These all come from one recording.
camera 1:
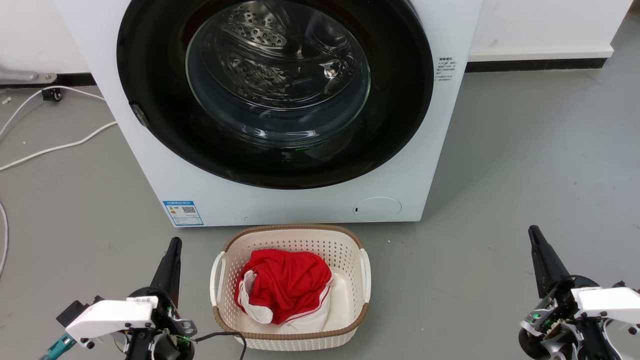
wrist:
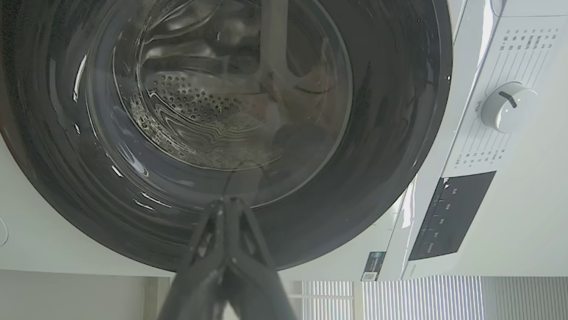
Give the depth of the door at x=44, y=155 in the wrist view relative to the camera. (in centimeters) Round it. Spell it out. forty centimetres
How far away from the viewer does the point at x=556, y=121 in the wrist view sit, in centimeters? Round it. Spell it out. fifty-two centimetres
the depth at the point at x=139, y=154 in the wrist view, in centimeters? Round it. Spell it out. forty-nine centimetres
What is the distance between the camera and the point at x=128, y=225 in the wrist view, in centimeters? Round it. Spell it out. forty-seven centimetres
